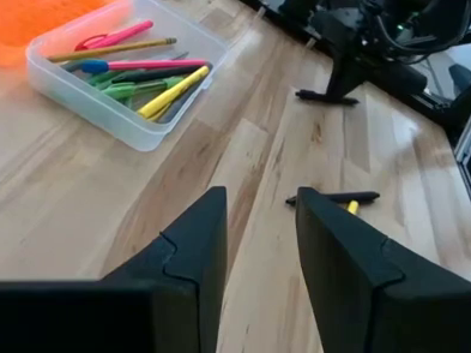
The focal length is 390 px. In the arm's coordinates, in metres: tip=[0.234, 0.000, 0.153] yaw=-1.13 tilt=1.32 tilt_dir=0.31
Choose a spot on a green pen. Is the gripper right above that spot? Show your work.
Green pen: at (121, 90)
Spot straight below the gripper: below the picture
Offset right in the picture ~ -0.057 m
Offset up in the picture ~ 0.225 m
Picture right, in the arm's axes = (cos(yaw), sin(yaw)) = (cos(-1.13), sin(-1.13)) = (0.427, -0.904)
Picture up, in the arm's axes = (-sin(yaw), cos(yaw)) = (0.904, 0.427)
Move = offset right * picture right + offset up * picture up = -0.057 * (0.427, -0.904) + 0.225 * (0.904, 0.427) = (0.179, 0.148) m
New position = tip + move = (0.234, 0.000) + (0.179, 0.148) = (0.413, 0.148) m
Length of the move = sqrt(0.179**2 + 0.148**2) = 0.232 m
Lined up (within 0.02 m)? 0.232 >= 0.02, so no
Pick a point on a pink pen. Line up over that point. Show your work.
Pink pen: at (100, 41)
Spot straight below the gripper: below the picture
Offset right in the picture ~ -0.097 m
Offset up in the picture ~ 0.299 m
Picture right, in the arm's axes = (cos(yaw), sin(yaw)) = (cos(-1.13), sin(-1.13)) = (0.427, -0.904)
Picture up, in the arm's axes = (-sin(yaw), cos(yaw)) = (0.904, 0.427)
Move = offset right * picture right + offset up * picture up = -0.097 * (0.427, -0.904) + 0.299 * (0.904, 0.427) = (0.229, 0.215) m
New position = tip + move = (0.234, 0.000) + (0.229, 0.215) = (0.463, 0.215) m
Length of the move = sqrt(0.229**2 + 0.215**2) = 0.314 m
Lined up already (within 0.02 m)? 0.314 >= 0.02, so no
